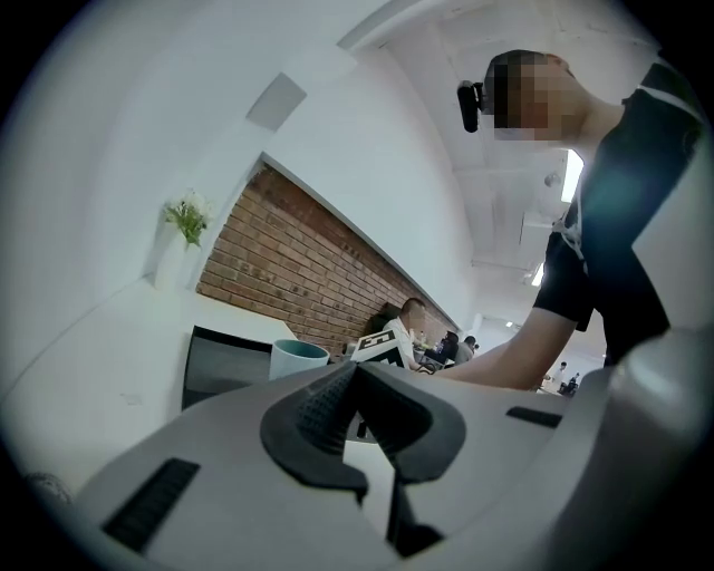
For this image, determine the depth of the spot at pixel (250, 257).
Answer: 30.1 in
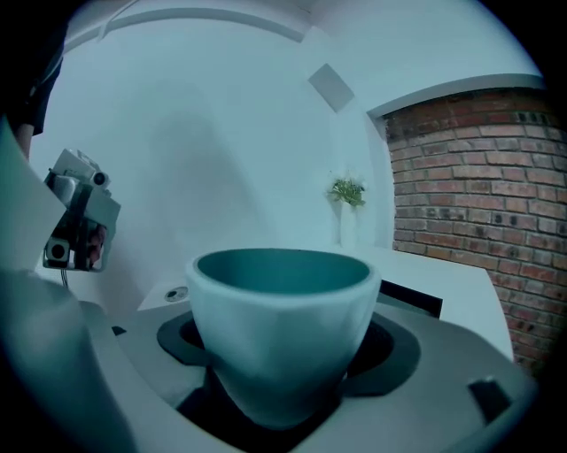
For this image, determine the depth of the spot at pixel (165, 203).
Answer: 12.4 in
